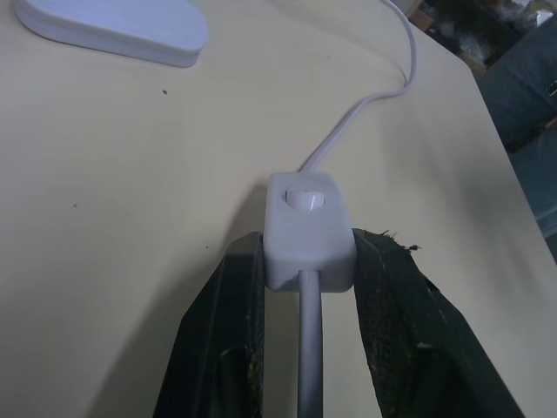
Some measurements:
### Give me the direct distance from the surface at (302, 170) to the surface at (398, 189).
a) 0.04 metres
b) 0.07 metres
b

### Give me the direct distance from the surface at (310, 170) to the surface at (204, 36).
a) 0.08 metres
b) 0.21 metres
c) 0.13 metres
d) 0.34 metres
a

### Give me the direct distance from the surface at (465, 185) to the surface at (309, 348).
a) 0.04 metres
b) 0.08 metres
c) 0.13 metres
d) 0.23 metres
d

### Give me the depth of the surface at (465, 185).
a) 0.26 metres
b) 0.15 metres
a

